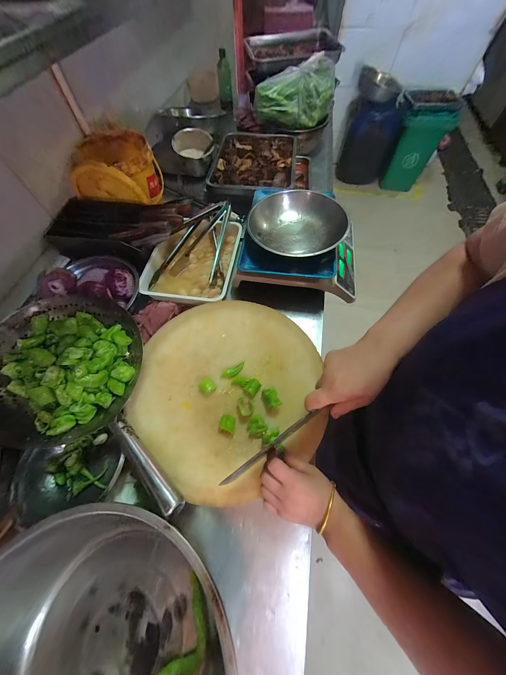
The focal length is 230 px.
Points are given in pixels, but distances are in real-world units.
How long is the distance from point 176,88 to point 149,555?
70.85 inches

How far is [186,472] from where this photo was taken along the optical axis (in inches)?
15.96

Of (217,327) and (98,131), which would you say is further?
(98,131)

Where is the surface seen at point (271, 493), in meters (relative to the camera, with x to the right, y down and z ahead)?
(0.028, 0.241, 0.355)

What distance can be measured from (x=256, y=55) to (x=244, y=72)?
91 millimetres

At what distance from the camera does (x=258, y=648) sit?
354 mm

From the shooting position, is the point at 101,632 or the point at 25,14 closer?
the point at 25,14

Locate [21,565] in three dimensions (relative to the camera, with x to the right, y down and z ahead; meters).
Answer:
(-0.328, 0.324, 0.327)

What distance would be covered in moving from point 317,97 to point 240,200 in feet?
1.513

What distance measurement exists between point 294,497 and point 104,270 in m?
0.677

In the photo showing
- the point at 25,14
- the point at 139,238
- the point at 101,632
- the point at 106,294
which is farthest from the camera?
the point at 139,238

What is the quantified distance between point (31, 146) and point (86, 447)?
0.714 m

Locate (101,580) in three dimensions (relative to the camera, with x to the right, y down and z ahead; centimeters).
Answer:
(-25.8, 41.3, 39.1)

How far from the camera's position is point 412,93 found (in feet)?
5.131

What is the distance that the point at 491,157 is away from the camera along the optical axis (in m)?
1.796

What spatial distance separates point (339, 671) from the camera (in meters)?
0.820

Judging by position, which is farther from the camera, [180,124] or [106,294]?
[180,124]

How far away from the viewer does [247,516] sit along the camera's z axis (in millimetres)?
428

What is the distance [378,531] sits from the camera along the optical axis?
298mm

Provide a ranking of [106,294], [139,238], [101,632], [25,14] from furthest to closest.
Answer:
[139,238] → [106,294] → [101,632] → [25,14]

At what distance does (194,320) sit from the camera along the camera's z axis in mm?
545

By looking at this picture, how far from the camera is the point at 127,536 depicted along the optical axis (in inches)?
16.18

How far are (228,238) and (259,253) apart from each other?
0.182m
